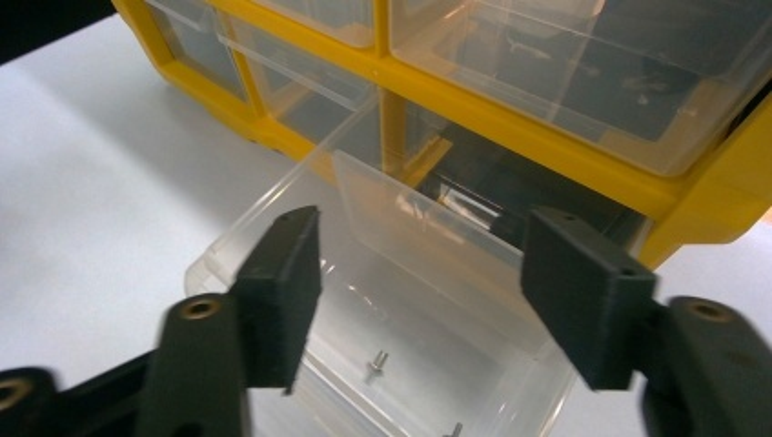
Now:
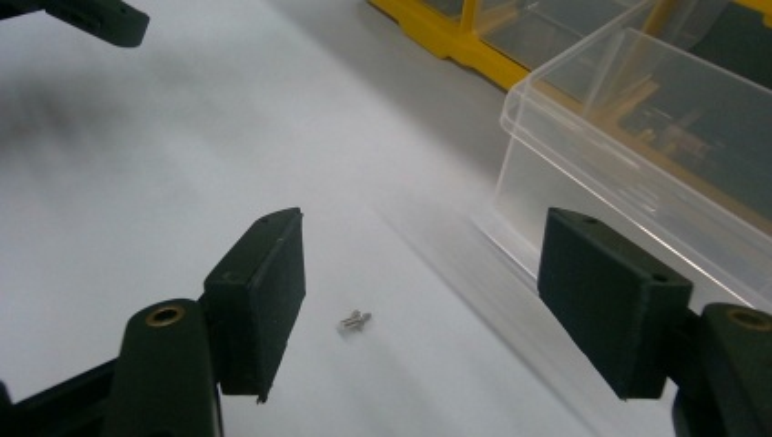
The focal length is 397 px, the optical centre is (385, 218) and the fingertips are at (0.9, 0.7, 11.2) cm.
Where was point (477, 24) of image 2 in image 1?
[271, 107]
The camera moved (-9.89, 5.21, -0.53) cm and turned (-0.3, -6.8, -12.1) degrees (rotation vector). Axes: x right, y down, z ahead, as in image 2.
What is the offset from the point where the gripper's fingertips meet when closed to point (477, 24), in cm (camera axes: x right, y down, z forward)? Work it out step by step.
Same point in image 1: (271, 107)
Lens distortion: small
With the camera's turn undone = (271, 107) rotated by (0.3, 6.8, 12.1) degrees = (345, 91)
Parallax in x = 345 - 477 = -132 px
Pixels from centre = 345 - 385 = -40 px
Depth = (focal length * move right - pixels from centre * move ahead) / parallax = (397 * (-9.89) - (-40) * (-0.53)) / (-132) = (-3926.33 - 21.2) / (-132) = -3947.53 / (-132) = 29.9 cm
Right of the camera = (x - centre x) * depth / focal length = (477 - 385) * 29.9 / 397 = 6.9 cm
Down from the camera = (y - centre y) * depth / focal length = (24 - 218) * 29.9 / 397 = -14.6 cm
Offset = (right, down, depth) - fingertips = (6.9, -14.6, 29.9) - (0.9, 0.7, 11.2) = (6.0, -15.3, 18.7) cm
Between the fingers? no
